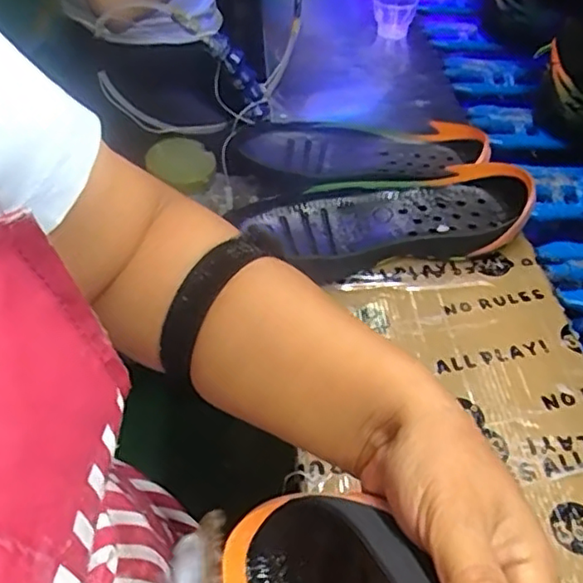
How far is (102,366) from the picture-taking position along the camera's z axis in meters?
0.230

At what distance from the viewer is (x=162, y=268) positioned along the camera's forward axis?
0.318 metres

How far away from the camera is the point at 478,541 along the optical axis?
0.672ft

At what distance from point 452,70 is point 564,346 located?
23.59 inches

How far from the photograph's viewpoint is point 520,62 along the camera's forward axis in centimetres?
93.4

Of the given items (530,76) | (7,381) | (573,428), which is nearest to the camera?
(7,381)

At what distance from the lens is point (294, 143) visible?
68.8cm

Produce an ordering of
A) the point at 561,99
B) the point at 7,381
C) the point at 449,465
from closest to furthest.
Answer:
1. the point at 7,381
2. the point at 449,465
3. the point at 561,99

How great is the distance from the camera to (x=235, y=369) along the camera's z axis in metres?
0.295

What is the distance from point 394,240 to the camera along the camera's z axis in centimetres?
56.9

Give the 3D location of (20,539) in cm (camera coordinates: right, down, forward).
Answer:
(-7.5, 6.9, 18.0)

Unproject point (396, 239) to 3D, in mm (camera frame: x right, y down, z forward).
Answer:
(96, -48, 572)

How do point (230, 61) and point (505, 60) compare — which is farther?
point (505, 60)

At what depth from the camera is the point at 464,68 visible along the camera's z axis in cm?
95.6

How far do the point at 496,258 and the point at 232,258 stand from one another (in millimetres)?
343

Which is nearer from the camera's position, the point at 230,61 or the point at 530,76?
the point at 230,61

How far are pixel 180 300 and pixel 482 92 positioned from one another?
0.764 meters

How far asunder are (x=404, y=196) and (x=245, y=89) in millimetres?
214

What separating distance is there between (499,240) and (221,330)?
36.7 cm

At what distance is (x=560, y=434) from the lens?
454 millimetres

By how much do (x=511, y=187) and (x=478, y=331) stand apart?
0.156 m

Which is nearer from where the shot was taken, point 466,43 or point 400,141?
point 400,141

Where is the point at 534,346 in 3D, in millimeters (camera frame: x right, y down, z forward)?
(201, 45, 511)
